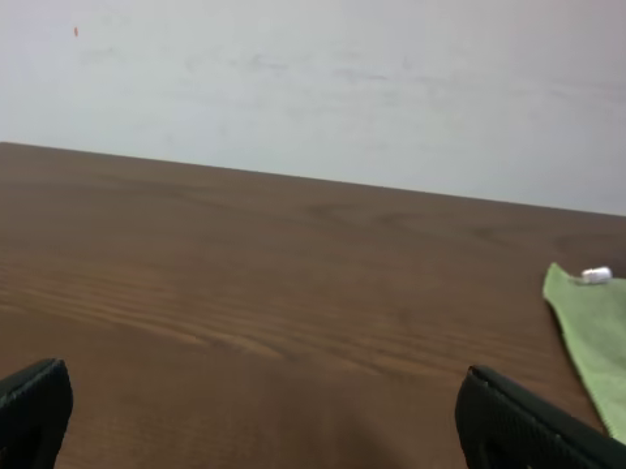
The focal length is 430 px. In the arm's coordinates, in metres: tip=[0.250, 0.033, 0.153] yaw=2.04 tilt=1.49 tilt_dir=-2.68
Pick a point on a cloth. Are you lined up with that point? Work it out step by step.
Cloth: at (611, 312)
Where the gripper would land if it went straight down: below the picture
Gap right in the picture ≈ 0.330 m
Gap up in the picture ≈ 0.229 m
Picture right, in the arm's axes = (cos(yaw), sin(yaw)) = (cos(2.04), sin(2.04)) = (-0.452, 0.892)
Picture up, in the arm's axes = (-sin(yaw), cos(yaw)) = (-0.892, -0.452)
Move = gap right * picture right + gap up * picture up = 0.330 * (-0.452, 0.892) + 0.229 * (-0.892, -0.452) = (-0.353, 0.191) m
Target = tip + move = (0.250, 0.033) + (-0.353, 0.191) = (-0.103, 0.224) m
Distance to move = sqrt((-0.353)^2 + 0.191^2) = 0.401 m
Lined up (within 0.02 m)? 0.401 >= 0.02, so no
